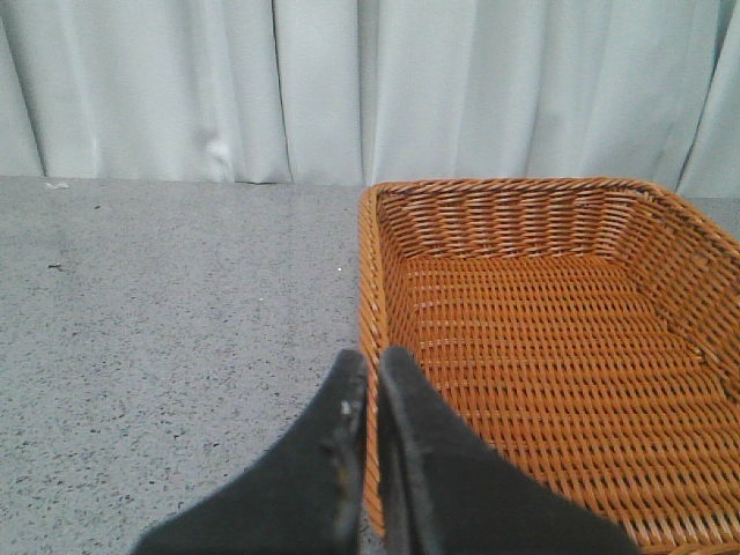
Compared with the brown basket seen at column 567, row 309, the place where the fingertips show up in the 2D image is lower.
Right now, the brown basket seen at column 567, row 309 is 31.2 centimetres from the gripper tips.
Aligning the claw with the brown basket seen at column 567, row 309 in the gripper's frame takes 14.0 centimetres to the right and 10.3 centimetres down.
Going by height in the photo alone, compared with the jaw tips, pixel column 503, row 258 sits higher.
